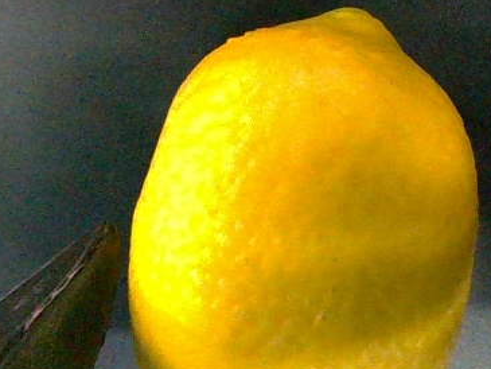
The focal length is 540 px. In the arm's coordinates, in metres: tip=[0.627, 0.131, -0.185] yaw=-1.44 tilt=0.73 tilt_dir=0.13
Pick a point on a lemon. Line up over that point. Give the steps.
Lemon: at (303, 225)
Where the gripper would land: (331, 243)
Error right in the picture ~ -0.007 m
Error up in the picture ~ 0.003 m
Picture right, in the arm's axes = (cos(yaw), sin(yaw)) = (cos(-1.44), sin(-1.44)) = (0.130, -0.991)
Picture up, in the arm's axes = (-sin(yaw), cos(yaw)) = (0.991, 0.130)
Move = error right * picture right + error up * picture up = -0.007 * (0.130, -0.991) + 0.003 * (0.991, 0.130) = (0.002, 0.007) m
Target = tip + move = (0.627, 0.131) + (0.002, 0.007) = (0.629, 0.138) m
Distance to move = sqrt(0.002**2 + 0.007**2) = 0.007 m
Already lined up (within 0.02 m)? 0.007 < 0.02, so yes
